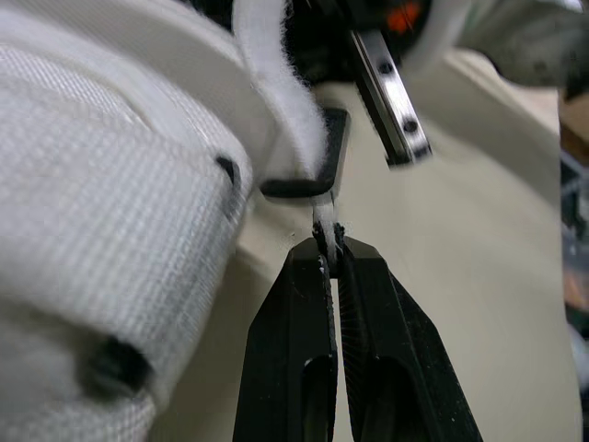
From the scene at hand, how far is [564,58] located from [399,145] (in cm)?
12.3

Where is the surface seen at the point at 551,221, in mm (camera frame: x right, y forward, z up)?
(155, 218, 0)

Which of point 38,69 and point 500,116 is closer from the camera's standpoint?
point 38,69

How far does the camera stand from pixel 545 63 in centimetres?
17.9

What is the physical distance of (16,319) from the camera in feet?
0.184

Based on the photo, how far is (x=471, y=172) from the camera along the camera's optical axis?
0.205 metres

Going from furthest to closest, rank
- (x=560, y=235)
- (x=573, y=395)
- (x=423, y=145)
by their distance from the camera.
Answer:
(x=560, y=235)
(x=573, y=395)
(x=423, y=145)

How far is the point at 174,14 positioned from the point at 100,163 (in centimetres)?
4.3

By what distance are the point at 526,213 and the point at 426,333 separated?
0.603 ft

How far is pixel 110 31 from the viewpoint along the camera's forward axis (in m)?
0.079

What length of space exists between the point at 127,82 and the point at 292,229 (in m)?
0.080

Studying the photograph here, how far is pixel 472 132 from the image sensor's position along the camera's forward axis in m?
0.225

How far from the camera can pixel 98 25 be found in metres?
0.079

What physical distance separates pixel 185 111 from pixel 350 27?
0.063 metres

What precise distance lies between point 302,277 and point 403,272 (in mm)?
89

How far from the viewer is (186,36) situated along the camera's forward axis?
0.254 ft

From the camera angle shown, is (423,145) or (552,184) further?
(552,184)

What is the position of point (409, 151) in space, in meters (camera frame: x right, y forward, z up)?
(0.037, 0.119, 0.023)

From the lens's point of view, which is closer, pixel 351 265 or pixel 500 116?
pixel 351 265

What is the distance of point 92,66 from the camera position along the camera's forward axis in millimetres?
75

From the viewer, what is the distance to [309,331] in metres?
0.063

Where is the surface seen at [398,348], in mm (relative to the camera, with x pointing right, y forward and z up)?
(17, 61, -21)

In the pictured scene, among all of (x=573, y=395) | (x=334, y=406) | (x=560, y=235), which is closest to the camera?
(x=334, y=406)
